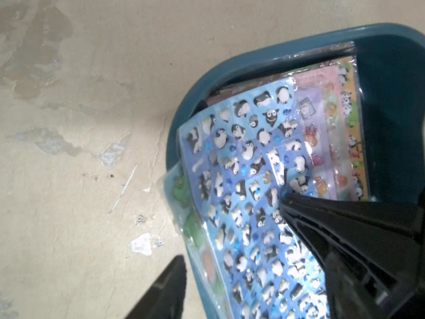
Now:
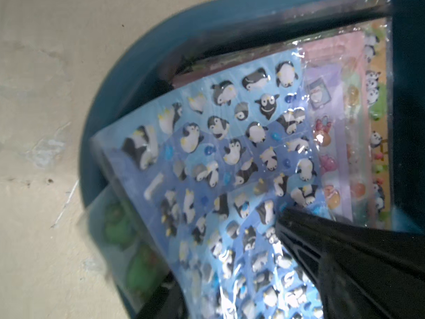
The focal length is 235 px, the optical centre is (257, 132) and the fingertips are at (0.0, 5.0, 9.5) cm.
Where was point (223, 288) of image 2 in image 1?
[243, 252]
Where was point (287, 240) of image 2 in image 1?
[288, 217]
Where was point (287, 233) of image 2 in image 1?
[288, 211]
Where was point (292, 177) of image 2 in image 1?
[290, 170]
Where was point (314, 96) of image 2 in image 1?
[303, 110]
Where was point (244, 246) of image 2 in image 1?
[257, 222]
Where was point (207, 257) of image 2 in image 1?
[231, 224]
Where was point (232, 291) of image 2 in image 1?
[249, 256]
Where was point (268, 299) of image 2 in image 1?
[276, 269]
